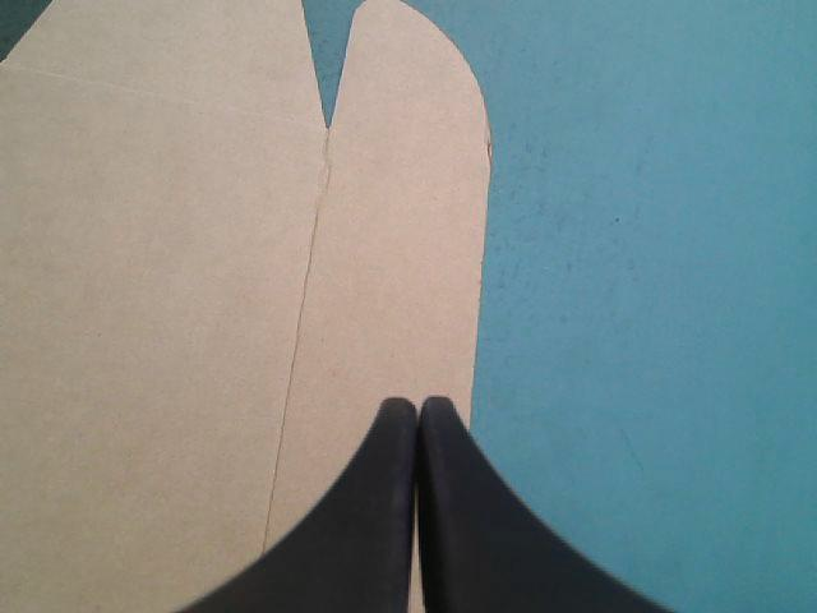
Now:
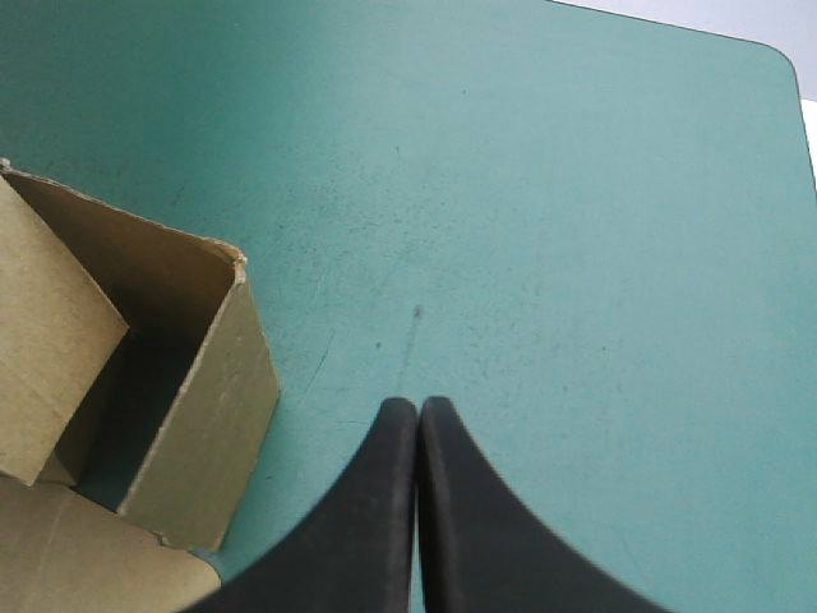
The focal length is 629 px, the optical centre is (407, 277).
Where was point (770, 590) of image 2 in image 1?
[779, 483]
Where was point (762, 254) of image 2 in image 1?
[812, 107]
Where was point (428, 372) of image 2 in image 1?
[414, 250]
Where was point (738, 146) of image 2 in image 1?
out of view
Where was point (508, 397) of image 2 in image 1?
[506, 278]
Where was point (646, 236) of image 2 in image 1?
[679, 85]
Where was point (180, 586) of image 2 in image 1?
[139, 485]
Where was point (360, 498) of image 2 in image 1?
on the gripper
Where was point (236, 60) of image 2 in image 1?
out of view
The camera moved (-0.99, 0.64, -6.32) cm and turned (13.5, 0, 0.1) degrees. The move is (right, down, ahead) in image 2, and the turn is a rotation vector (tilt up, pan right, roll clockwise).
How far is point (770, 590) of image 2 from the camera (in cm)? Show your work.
Same point in image 1: (779, 483)
Lens distortion: small
Without the rotation = (779, 483) rotated by (-13.5, 0, -0.1) degrees = (823, 664)
Shift in y = 664 - 590 = 74 px
Pixels from centre = 664 - 277 = 387 px
Depth = (focal length * move down - pixels from centre * move ahead) / shift = (629 * 0.64 - 387 * (-6.32)) / 74 = (402.56 - (-2445.84)) / 74 = 2848.4 / 74 = 38.5 cm
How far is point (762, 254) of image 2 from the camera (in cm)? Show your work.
Same point in image 1: (812, 107)
Lens distortion: small
Without the rotation = (812, 107) rotated by (-13.5, 0, -0.1) degrees = (798, 258)
Shift in x = 798 - 762 = 36 px
Pixels from centre = 798 - 407 = 391 px
Depth = (focal length * move right - pixels from centre * move ahead) / shift = (629 * (-0.99) - 391 * (-6.32)) / 36 = (-622.71 - (-2471.12)) / 36 = 1848.41 / 36 = 51.3 cm
